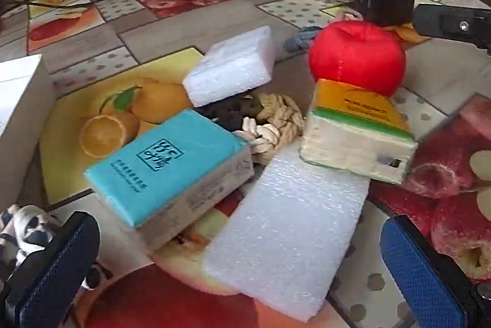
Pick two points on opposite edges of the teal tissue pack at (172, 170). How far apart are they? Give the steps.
True span ≈ 5.2 cm
Opposite edges: (144, 133), (204, 213)
Apparent span = √((204 - 144)² + (213 - 133)²) = 100 px
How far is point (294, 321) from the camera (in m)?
0.124
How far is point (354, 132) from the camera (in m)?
0.142
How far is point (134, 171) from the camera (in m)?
0.156
